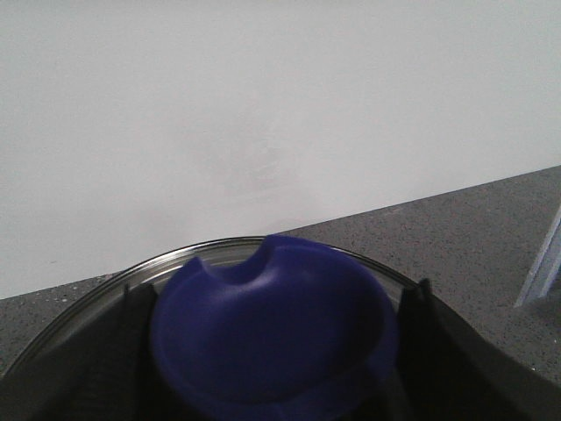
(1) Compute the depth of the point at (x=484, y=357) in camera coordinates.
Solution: 0.078 metres.
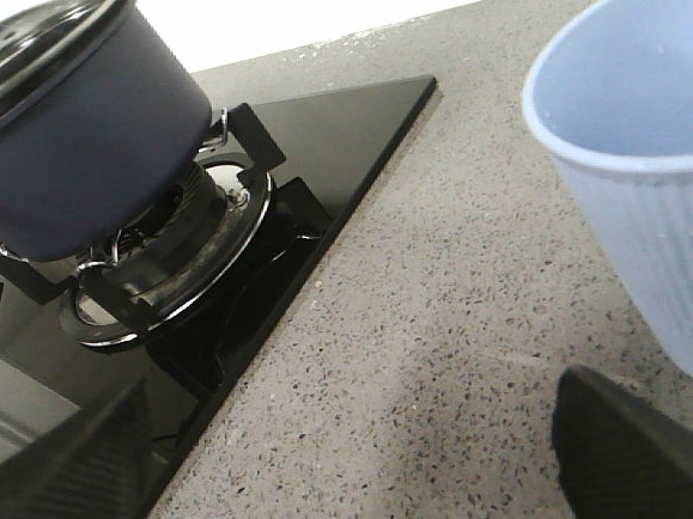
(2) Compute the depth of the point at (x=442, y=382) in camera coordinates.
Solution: 0.233 metres.
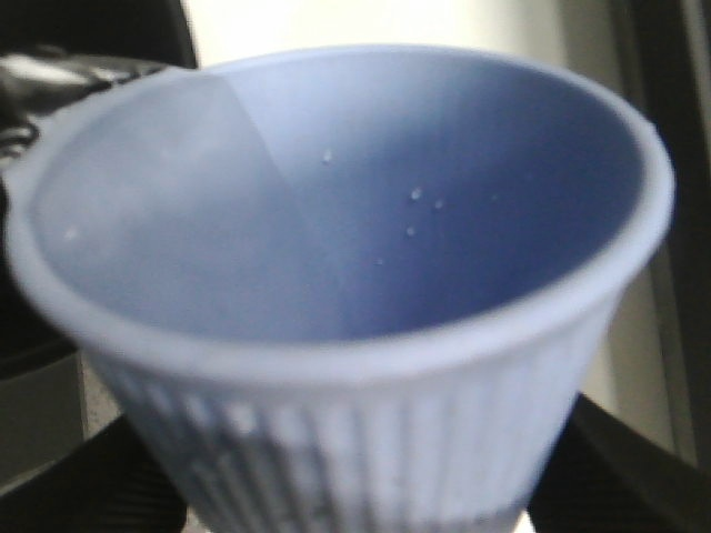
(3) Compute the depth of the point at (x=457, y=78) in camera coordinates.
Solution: 0.096 metres.
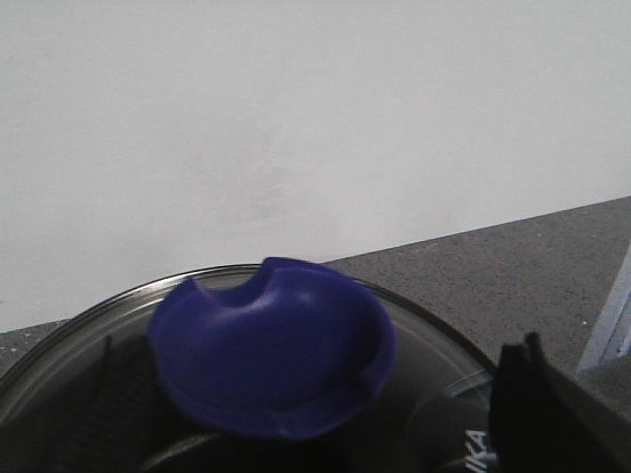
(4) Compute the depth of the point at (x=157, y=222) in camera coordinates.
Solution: 0.401 metres.
